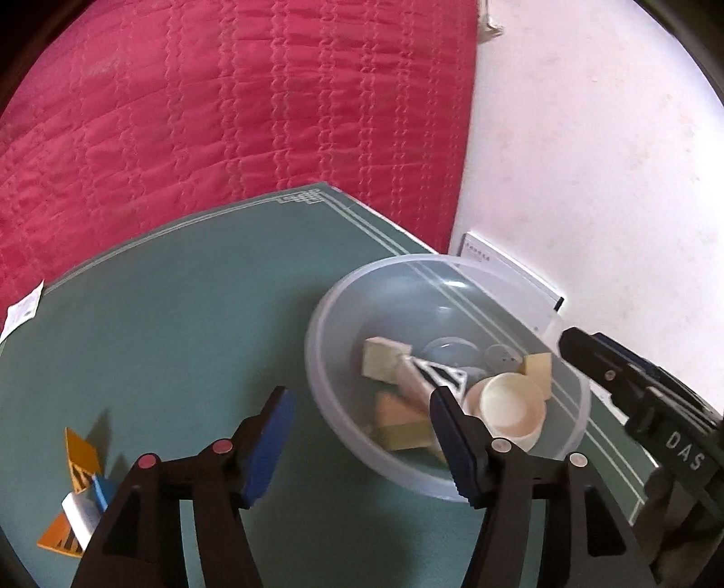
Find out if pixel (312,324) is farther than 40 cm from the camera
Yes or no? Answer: no
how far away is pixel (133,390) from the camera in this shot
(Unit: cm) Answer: 17.1
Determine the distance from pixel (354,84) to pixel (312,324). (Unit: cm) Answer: 55.8
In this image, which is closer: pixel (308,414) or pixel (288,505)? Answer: pixel (288,505)
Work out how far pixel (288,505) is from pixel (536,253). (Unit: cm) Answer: 83.7
